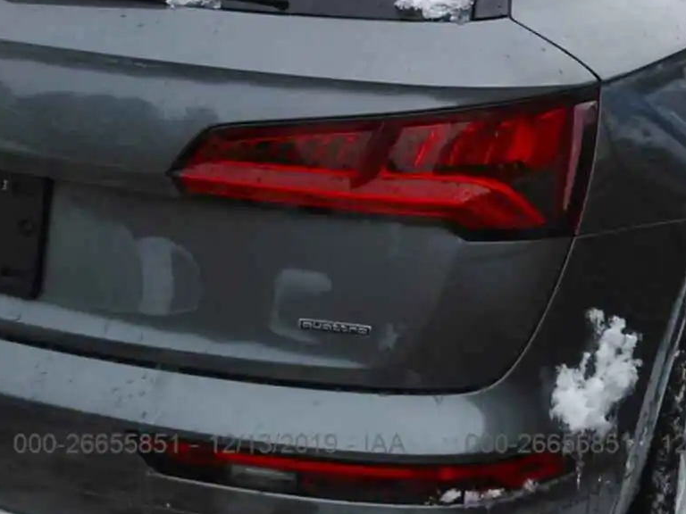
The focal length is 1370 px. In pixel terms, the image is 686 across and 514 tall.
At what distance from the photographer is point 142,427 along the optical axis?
84.6 inches

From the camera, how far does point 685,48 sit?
2399 millimetres

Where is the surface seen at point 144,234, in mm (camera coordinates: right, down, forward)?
(-303, -37, 2135)

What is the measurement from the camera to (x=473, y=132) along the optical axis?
79.1 inches

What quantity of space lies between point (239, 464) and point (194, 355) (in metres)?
0.18

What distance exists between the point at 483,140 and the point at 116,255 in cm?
60

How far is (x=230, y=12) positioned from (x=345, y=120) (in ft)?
0.88

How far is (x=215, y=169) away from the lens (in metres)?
2.05

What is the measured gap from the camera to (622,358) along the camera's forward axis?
2.26 meters

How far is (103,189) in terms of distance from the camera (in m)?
2.14

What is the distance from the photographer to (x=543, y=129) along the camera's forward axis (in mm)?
2048

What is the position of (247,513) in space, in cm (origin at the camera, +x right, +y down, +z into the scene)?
(-14, 39, 215)

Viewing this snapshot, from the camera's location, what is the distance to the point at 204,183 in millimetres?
2058

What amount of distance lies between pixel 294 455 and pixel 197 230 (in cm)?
37

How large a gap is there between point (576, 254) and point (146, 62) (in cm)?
73

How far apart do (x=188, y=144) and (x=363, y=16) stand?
326 mm

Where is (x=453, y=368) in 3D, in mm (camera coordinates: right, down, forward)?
(167, 166, 2076)

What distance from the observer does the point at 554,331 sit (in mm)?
2129
